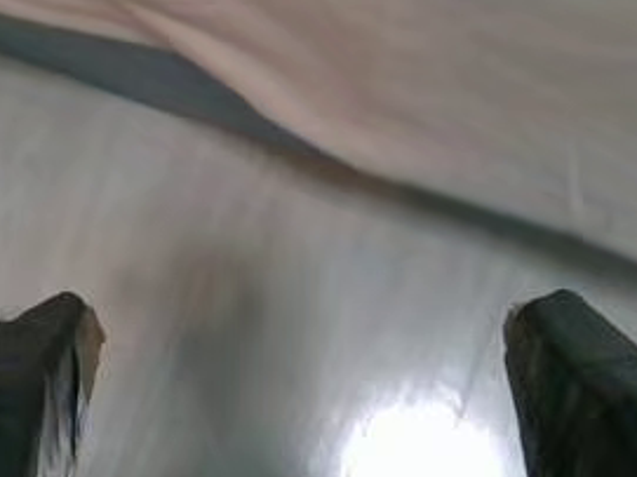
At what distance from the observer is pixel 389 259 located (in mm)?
638

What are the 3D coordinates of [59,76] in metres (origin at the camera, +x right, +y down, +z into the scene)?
(-0.189, -0.119, 0.671)

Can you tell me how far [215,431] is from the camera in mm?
613

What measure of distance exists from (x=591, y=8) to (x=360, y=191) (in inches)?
15.46

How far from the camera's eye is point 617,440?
80 mm

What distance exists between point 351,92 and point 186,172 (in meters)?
0.300

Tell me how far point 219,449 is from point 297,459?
0.050 m

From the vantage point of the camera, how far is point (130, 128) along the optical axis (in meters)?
0.659

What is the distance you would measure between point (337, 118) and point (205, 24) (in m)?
0.068

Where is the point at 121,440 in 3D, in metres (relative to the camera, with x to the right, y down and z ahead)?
(-0.130, 0.132, 0.611)

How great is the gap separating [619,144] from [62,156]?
429 mm

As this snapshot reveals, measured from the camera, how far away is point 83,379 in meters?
0.097

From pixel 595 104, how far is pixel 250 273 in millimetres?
353

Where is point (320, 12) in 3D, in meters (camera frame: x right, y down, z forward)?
(0.000, -0.077, 0.325)

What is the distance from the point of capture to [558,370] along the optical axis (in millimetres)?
93

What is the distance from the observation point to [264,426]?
61.6 centimetres

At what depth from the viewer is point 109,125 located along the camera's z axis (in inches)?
25.94

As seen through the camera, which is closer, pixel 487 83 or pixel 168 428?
pixel 487 83

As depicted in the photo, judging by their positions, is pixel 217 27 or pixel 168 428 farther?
pixel 168 428

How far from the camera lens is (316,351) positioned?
0.625 meters
